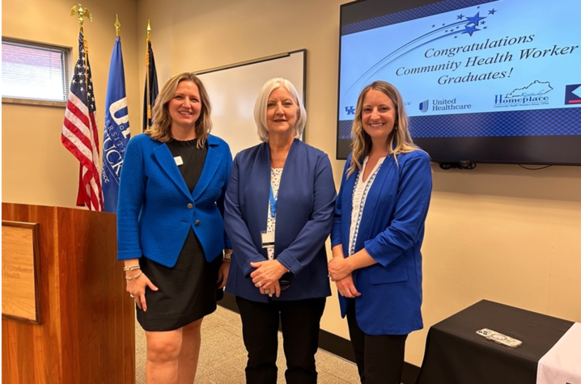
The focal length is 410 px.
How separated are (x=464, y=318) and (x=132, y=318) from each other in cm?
153

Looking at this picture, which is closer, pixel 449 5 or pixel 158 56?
pixel 449 5

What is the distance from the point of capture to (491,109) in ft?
6.64

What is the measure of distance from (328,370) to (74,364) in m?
1.55

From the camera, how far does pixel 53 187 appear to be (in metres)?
4.10

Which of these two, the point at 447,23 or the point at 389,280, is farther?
the point at 447,23

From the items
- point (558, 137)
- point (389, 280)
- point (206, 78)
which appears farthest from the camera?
point (206, 78)

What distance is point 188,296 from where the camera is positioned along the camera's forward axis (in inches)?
69.1

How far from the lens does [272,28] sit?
10.6 ft

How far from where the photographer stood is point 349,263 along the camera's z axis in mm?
1596

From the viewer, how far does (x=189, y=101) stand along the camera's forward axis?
1.76 metres

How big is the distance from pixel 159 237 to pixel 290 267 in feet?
1.83

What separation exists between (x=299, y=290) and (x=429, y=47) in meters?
1.49

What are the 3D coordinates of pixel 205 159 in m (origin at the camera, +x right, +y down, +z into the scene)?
(-0.37, -0.14, 1.80)

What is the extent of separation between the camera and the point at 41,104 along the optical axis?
156 inches

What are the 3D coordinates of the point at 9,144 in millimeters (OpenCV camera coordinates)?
(-2594, -440, 3826)

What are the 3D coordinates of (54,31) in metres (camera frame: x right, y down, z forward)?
(-2.29, -1.56, 4.02)

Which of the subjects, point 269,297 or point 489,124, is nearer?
point 269,297

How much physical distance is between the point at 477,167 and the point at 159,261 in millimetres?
1640

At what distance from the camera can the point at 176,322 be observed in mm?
1738

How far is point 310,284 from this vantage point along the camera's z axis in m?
1.68

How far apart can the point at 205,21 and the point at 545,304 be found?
3.44 m

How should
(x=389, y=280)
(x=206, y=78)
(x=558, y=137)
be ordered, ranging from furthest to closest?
(x=206, y=78), (x=558, y=137), (x=389, y=280)
